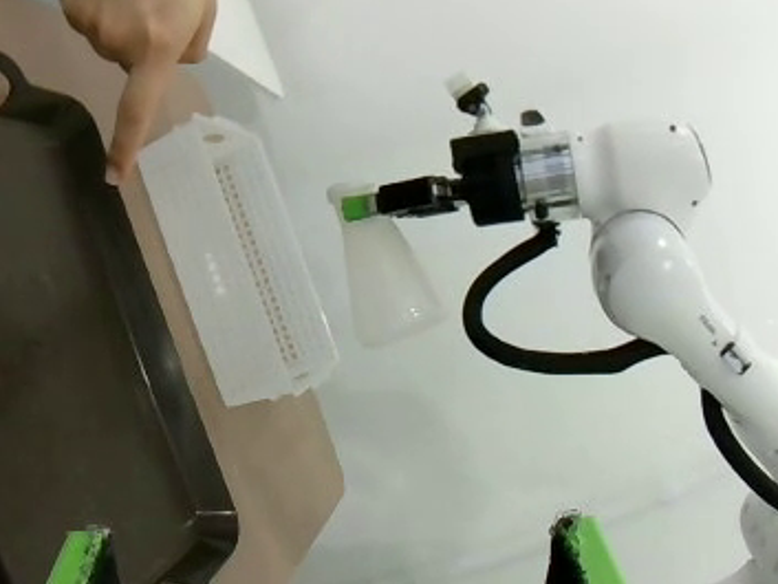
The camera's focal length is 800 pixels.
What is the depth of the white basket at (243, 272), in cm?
75.2
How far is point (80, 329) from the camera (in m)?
0.56
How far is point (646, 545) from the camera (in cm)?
163.2
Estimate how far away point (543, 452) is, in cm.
165.0
